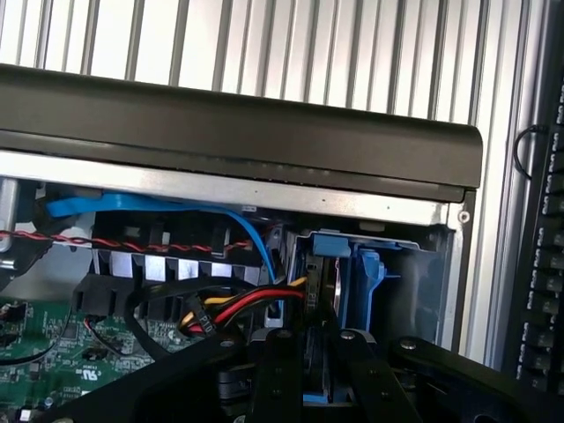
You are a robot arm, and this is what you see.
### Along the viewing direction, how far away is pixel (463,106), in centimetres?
32.6 cm

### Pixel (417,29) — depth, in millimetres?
327 mm

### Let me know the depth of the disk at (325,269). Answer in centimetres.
16.3 cm

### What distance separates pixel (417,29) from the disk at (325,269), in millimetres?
282 mm

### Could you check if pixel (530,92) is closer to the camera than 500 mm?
yes

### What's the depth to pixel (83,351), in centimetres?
28.6 cm

